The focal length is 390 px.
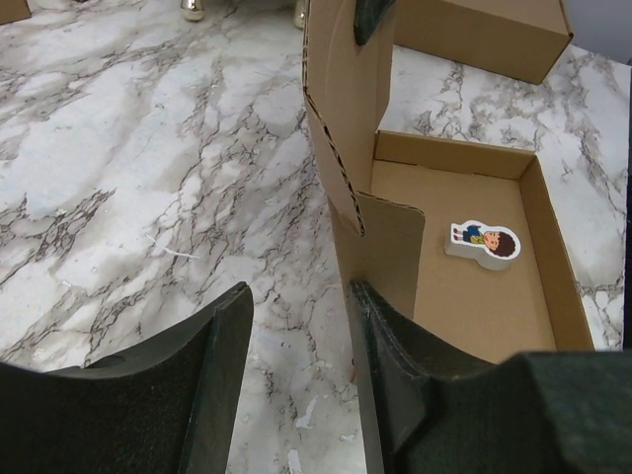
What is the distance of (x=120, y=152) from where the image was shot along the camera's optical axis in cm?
30.7

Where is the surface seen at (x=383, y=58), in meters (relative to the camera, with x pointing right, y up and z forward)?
(0.044, 0.126, 0.264)

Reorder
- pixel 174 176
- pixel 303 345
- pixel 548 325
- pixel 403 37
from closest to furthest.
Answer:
pixel 303 345, pixel 548 325, pixel 174 176, pixel 403 37

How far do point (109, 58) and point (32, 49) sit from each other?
68 mm

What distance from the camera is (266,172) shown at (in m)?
0.318

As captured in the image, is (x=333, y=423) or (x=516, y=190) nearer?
(x=333, y=423)

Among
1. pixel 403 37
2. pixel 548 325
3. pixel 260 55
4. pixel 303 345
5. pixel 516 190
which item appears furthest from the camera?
pixel 403 37

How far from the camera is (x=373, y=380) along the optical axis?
0.308 ft

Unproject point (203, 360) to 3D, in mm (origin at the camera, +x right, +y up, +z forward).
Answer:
(-25, -26, 84)

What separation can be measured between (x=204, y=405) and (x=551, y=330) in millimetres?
263

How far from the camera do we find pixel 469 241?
28.1 centimetres

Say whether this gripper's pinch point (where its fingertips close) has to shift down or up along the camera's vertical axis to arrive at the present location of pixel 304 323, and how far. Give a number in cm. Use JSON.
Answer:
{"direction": "down", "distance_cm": 3.3}

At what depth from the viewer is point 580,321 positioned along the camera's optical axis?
0.806 ft

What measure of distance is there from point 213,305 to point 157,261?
161 millimetres

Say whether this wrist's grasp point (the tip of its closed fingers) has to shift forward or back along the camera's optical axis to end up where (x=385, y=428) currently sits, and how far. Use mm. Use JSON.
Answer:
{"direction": "back", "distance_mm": 71}

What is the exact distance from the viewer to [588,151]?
404 mm

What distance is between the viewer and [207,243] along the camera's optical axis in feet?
0.888

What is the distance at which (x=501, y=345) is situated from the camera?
0.836 ft

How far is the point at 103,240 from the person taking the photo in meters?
0.260

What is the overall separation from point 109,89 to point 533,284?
39.4 cm

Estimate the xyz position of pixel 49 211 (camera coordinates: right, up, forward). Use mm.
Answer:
(-188, 21, 266)

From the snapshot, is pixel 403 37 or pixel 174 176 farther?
pixel 403 37

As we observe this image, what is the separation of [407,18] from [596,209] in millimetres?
289

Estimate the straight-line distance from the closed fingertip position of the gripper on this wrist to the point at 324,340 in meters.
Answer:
0.105

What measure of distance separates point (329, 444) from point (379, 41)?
0.798 ft

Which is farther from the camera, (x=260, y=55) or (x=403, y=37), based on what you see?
(x=403, y=37)

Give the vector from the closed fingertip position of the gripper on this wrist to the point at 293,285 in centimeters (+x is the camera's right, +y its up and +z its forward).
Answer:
(-1.0, -1.1, 11.3)
